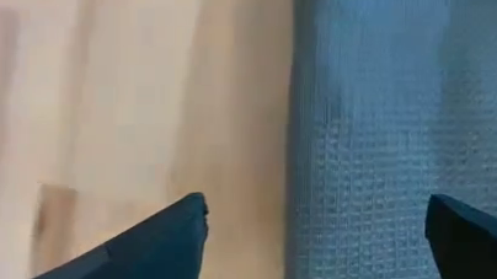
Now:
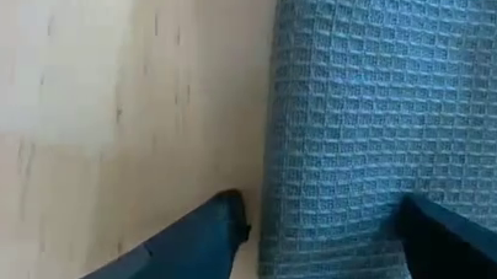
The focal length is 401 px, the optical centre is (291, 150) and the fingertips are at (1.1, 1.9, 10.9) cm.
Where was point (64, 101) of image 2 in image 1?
[137, 176]
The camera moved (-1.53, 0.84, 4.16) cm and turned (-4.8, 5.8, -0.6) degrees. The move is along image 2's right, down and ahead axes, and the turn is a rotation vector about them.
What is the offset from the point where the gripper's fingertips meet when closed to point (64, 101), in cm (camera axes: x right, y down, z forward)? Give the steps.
Match in image 1: (137, 176)
Lens distortion: small
With the camera's turn undone = (137, 176) rotated by (4.8, -5.8, 0.6) degrees = (89, 141)
Disparity in y = 141 − 101 = 40 px
Pixels from centre = 141 − 150 = -9 px
Depth = (focal length × move down − pixels from centre × move ahead) ÷ disparity = (401 × 0.84 − (-9) × 4.16) ÷ 40 = (336.84 − (-37.44)) ÷ 40 = 374.28 ÷ 40 = 9.4 cm
Right of the camera = (x − centre x) × depth ÷ focal length = (64 − 291) × 9.4 ÷ 401 = -5.3 cm
Down from the camera = (y − centre y) × depth ÷ focal length = (101 − 150) × 9.4 ÷ 401 = -1.1 cm
Offset = (right, down, depth) − fingertips = (-5.3, -1.1, 9.4) − (1.1, 1.9, 10.9) = (-6.4, -3.0, -1.5) cm
Between the fingers? no
